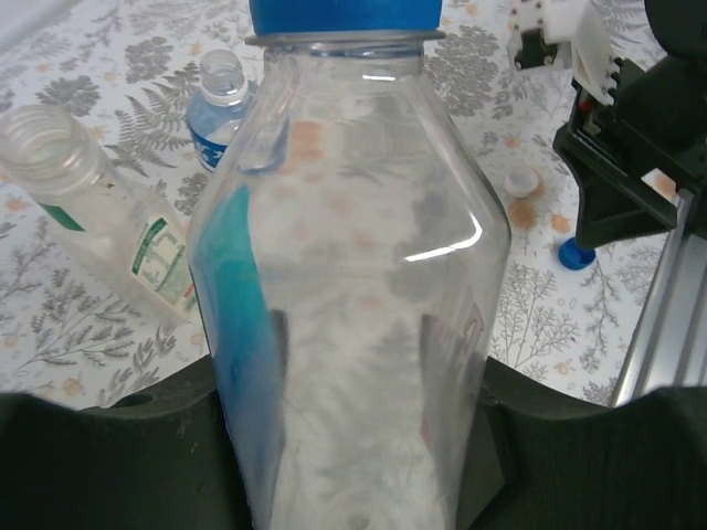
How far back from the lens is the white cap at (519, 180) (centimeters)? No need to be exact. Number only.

44

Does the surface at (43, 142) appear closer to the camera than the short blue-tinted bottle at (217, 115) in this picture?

Yes

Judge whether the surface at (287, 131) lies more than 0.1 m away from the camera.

No

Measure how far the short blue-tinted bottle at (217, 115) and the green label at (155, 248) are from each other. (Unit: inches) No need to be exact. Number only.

4

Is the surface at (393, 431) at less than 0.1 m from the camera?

Yes

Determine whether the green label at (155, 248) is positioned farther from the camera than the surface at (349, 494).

Yes

